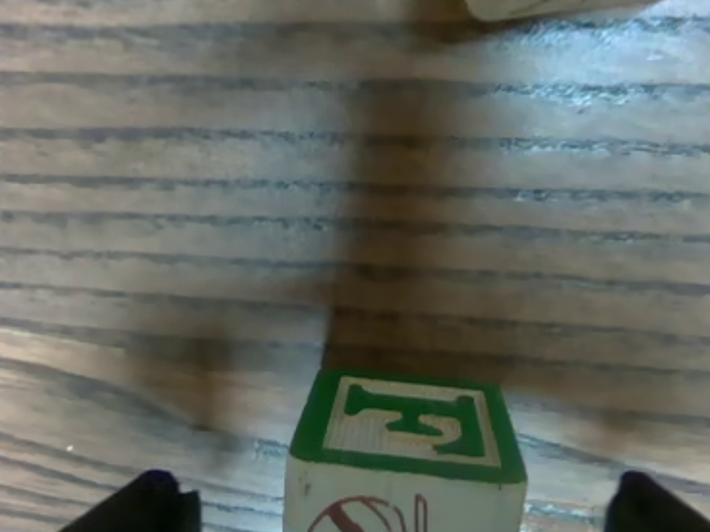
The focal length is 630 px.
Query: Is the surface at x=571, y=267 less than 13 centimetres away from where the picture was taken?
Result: Yes.
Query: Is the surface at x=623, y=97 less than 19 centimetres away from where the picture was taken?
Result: Yes.
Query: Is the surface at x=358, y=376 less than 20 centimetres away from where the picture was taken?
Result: Yes.
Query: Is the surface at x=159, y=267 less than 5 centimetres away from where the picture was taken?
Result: No.
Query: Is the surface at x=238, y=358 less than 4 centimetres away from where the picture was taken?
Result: No.
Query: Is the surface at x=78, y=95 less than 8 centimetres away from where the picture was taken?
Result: No.
